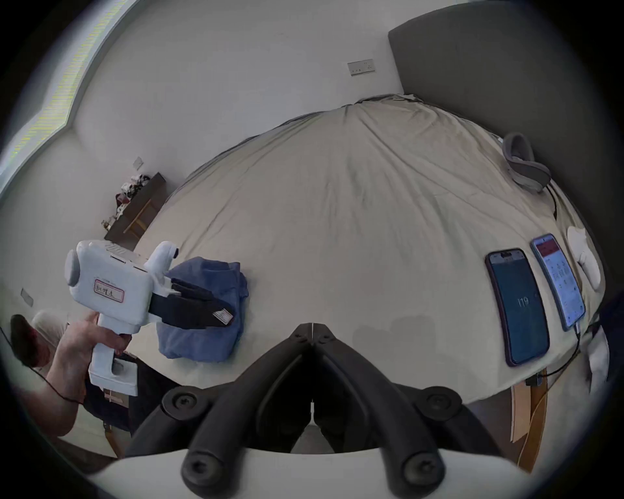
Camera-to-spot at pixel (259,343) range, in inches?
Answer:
Around 9.4 inches
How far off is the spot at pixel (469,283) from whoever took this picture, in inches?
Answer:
Around 7.2 inches
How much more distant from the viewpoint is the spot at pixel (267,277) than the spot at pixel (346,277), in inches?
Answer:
Around 2.0 inches
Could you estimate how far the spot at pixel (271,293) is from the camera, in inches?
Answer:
Around 11.3 inches
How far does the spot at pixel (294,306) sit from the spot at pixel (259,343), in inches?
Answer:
Around 3.0 inches
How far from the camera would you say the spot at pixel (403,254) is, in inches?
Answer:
Around 9.8 inches
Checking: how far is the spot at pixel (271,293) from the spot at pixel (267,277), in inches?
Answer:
Around 1.4 inches
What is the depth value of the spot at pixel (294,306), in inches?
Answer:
Around 10.2 inches
